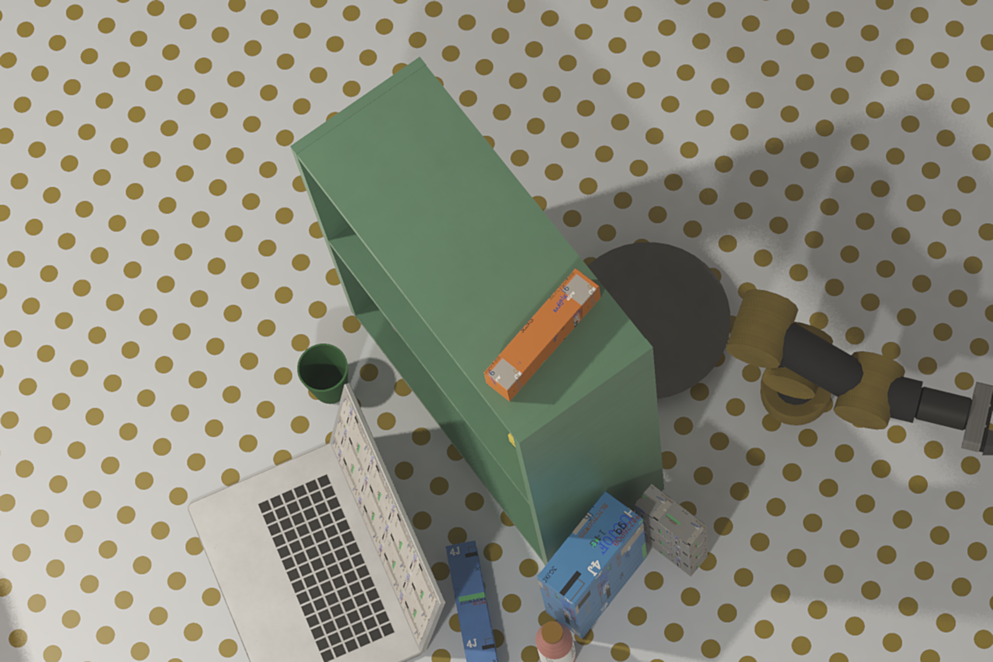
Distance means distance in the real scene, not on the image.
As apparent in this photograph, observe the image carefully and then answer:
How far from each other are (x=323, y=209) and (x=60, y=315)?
632 mm

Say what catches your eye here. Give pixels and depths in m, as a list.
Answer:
- box (593, 564): 3.985 m
- bottle (555, 643): 4.024 m

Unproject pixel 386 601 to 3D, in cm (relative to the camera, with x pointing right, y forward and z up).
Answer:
(-16.0, 419.4, -39.4)

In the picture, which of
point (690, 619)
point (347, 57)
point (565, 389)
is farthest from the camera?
point (347, 57)

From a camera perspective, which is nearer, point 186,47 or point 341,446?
point 341,446

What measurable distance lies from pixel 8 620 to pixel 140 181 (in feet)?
2.345

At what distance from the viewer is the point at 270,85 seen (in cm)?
449.7

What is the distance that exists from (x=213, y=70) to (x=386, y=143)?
83.6 centimetres

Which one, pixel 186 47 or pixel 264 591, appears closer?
pixel 264 591

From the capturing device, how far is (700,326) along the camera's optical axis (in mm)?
4303

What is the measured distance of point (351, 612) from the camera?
419.2cm

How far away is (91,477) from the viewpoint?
430.5 cm

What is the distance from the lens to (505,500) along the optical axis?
422.8 centimetres

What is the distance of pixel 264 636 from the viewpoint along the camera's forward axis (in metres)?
4.191

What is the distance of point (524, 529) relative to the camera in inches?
165.81

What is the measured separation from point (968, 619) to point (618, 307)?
0.838 meters

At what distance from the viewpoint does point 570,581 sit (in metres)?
3.979

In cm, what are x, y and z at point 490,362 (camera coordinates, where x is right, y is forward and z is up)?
(-0.7, 363.9, -4.0)
